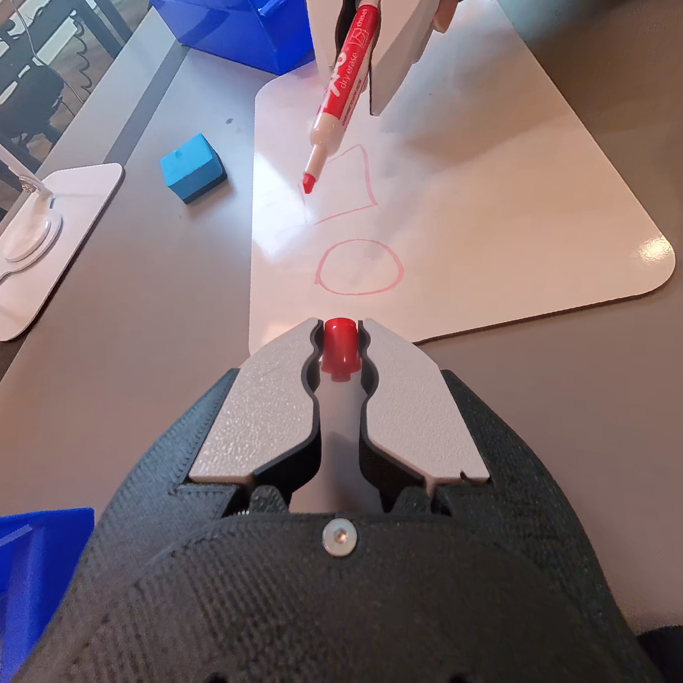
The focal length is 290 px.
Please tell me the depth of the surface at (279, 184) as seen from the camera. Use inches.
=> 10 inches from the camera.
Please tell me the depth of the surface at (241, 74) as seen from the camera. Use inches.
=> 13 inches from the camera.
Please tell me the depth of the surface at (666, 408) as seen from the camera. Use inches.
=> 5 inches from the camera.
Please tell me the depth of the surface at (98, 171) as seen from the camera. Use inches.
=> 13 inches from the camera.
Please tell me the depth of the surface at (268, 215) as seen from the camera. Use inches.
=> 9 inches from the camera.
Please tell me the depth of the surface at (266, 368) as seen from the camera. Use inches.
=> 4 inches from the camera.
